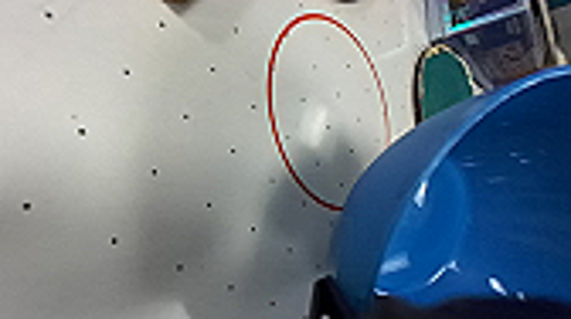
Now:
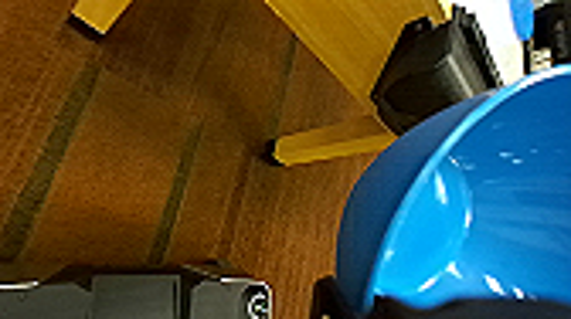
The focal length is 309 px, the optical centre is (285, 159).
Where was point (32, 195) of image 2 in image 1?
out of view
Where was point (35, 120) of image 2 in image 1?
out of view
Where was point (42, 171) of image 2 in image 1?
out of view
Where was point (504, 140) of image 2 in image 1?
moved
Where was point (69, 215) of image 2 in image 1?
out of view
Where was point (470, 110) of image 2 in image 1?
on the gripper
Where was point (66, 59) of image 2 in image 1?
out of view
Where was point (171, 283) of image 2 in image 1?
out of view
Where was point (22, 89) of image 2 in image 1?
out of view
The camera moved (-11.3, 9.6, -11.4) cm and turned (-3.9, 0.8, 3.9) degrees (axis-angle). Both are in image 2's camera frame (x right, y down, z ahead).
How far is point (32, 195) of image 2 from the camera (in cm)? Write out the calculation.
Same point in image 1: out of view, so can't triangulate
Depth by eye ≈ 69.2 cm
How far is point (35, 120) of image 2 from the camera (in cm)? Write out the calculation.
Same point in image 1: out of view, so can't triangulate
Depth by eye ≈ 71.1 cm
